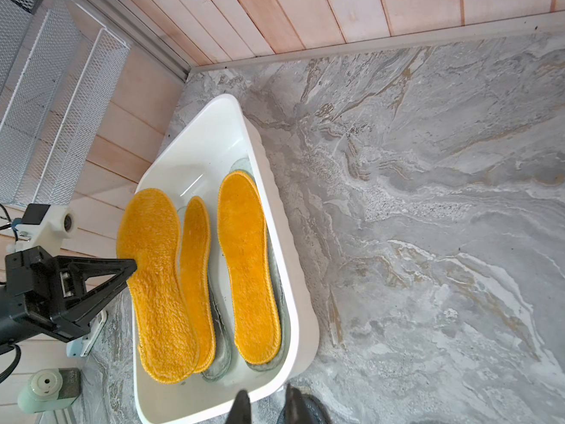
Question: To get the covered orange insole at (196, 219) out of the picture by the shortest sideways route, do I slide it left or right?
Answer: left

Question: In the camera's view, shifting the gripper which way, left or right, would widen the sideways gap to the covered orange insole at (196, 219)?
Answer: right

